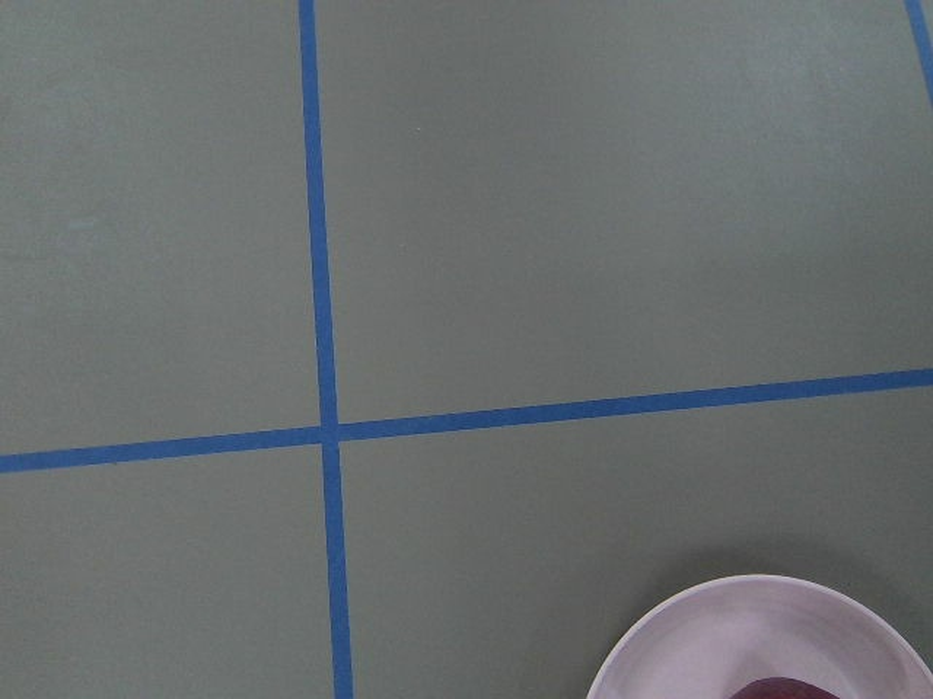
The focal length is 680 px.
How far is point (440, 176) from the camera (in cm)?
42.6
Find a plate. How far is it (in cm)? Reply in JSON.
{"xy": [731, 632], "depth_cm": 37.1}
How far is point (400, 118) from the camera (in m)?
0.434
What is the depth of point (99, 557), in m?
0.384
